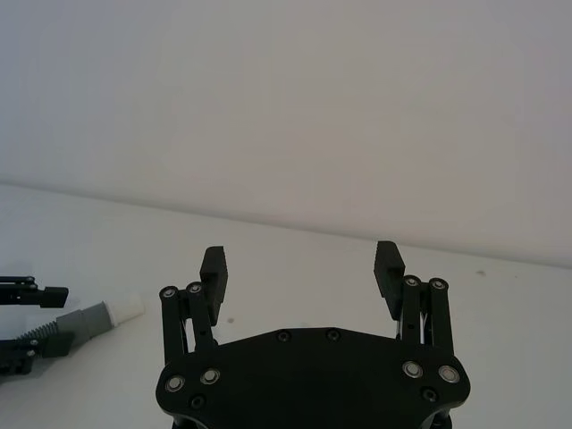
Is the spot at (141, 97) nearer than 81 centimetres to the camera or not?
yes
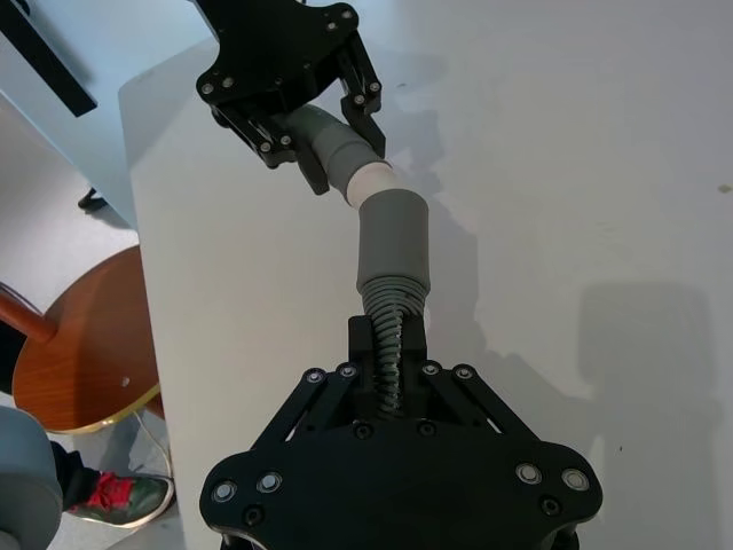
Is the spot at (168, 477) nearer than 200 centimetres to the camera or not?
yes
